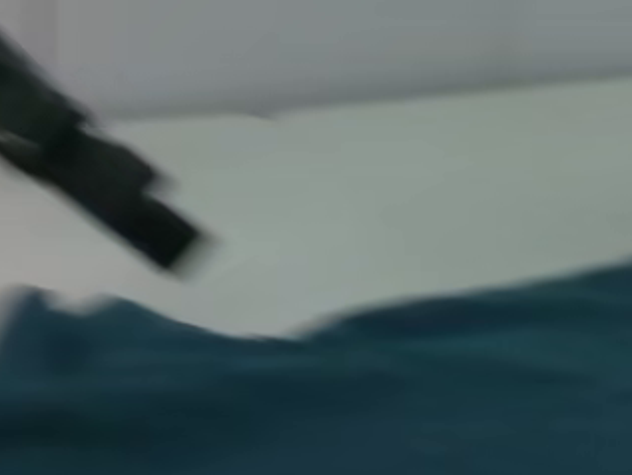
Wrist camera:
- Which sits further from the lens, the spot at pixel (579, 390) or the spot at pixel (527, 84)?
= spot at pixel (527, 84)
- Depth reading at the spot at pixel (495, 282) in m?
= 0.647
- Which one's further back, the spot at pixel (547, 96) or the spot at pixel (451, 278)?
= spot at pixel (547, 96)
